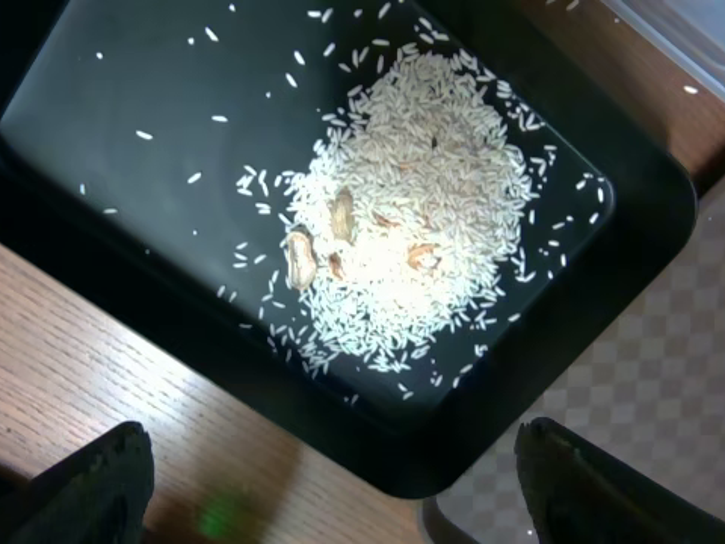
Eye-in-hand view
Relative to the TCP, is the black tray located at (0, 160) off to the right? Return a boolean.
Answer:
false
If the gripper moves 230 mm in the direction it points, is it still short of the black tray located at (0, 160), or not? Return a boolean.
Answer:
false
